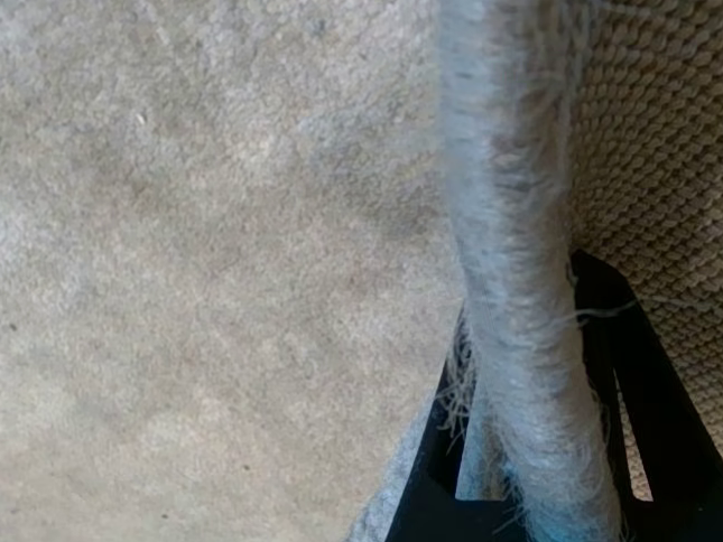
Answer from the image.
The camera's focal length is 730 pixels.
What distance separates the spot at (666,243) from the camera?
19.1 centimeters
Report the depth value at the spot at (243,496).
43.1 centimeters
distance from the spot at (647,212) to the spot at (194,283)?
19.3 centimeters
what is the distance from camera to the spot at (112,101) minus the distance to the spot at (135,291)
-6.7 centimeters
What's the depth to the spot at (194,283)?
31.6 centimeters
